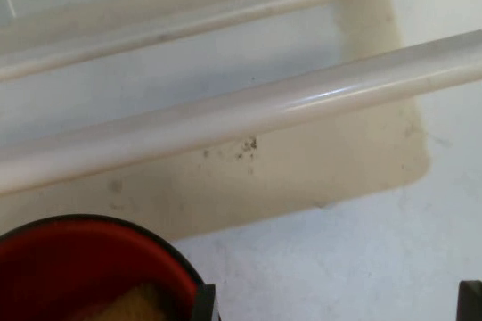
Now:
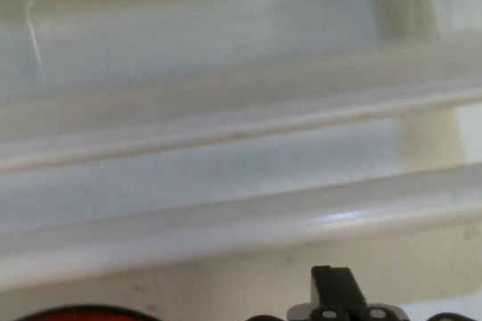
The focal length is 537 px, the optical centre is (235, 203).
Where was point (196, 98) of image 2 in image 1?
[128, 10]
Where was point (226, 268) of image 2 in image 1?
[193, 181]
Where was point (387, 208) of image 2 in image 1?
[306, 97]
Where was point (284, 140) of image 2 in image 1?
[238, 60]
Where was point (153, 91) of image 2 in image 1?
[91, 8]
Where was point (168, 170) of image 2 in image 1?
[133, 98]
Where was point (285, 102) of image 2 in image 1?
[203, 6]
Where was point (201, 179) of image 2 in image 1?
[165, 103]
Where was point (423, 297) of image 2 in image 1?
[369, 190]
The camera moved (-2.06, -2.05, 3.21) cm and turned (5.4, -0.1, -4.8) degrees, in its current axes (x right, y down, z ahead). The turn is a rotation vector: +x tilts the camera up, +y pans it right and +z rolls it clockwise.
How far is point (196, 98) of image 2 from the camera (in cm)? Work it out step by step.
Same point in image 1: (128, 10)
Lens distortion: small
Corrected for the turn = (128, 10) rotated by (-5.4, 0.1, 4.8) degrees = (146, 58)
Shift in x = 146 - 196 = -50 px
Pixels from centre = 146 - 235 = -89 px
Depth = (focal length * move right - pixels from centre * move ahead) / shift = (537 * (-2.06) - (-89) * 3.21) / (-50) = (-1106.22 - (-285.69)) / (-50) = -820.53 / (-50) = 16.4 cm
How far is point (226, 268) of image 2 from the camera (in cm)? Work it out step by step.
Same point in image 1: (193, 181)
Lens distortion: small
Corrected for the turn = (193, 181) rotated by (-5.4, 0.1, 4.8) degrees = (194, 228)
Shift in y = 228 - 268 = -40 px
Pixels from centre = 228 - 203 = 25 px
Depth = (focal length * move down - pixels from centre * move ahead) / shift = (537 * (-2.05) - 25 * 3.21) / (-40) = (-1100.85 - 80.25) / (-40) = -1181.1 / (-40) = 29.5 cm
